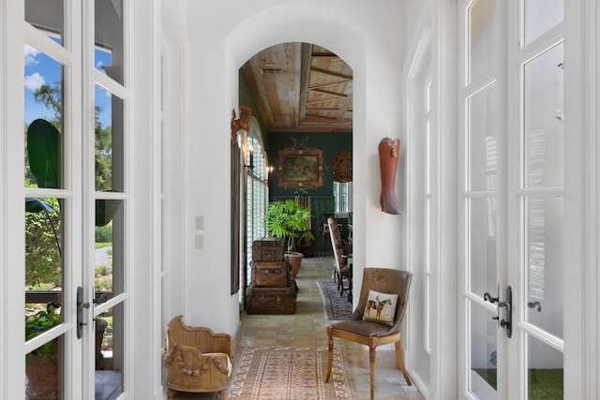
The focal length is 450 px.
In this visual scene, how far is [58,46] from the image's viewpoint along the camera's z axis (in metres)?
1.60

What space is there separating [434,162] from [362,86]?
1586mm

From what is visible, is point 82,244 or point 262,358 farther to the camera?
point 262,358

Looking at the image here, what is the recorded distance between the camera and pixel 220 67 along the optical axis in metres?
3.76

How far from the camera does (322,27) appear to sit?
4090 mm

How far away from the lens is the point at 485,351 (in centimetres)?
226

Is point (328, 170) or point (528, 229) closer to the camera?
point (528, 229)

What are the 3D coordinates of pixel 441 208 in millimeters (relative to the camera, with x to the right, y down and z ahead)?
(817, 49, 2627)

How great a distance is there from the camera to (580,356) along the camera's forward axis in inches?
47.7

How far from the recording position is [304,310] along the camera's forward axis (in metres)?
5.82

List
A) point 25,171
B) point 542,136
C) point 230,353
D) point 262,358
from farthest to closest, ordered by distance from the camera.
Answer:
point 262,358
point 230,353
point 542,136
point 25,171

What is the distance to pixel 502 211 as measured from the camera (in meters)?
1.92

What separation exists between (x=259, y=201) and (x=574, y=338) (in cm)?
752

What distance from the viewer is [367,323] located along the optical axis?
3.40 m

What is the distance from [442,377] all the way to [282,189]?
9.29 meters

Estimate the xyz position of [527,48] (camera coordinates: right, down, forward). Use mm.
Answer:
(865, -578, 1726)

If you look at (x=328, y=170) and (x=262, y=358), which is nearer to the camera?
(x=262, y=358)

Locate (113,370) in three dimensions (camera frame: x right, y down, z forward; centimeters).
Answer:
(-88, 81, 216)

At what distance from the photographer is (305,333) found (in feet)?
15.8

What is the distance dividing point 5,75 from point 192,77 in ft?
8.75

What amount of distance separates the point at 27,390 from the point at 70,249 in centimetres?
50

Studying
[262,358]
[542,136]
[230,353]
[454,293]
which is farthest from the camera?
[262,358]

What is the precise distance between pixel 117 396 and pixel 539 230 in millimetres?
2029
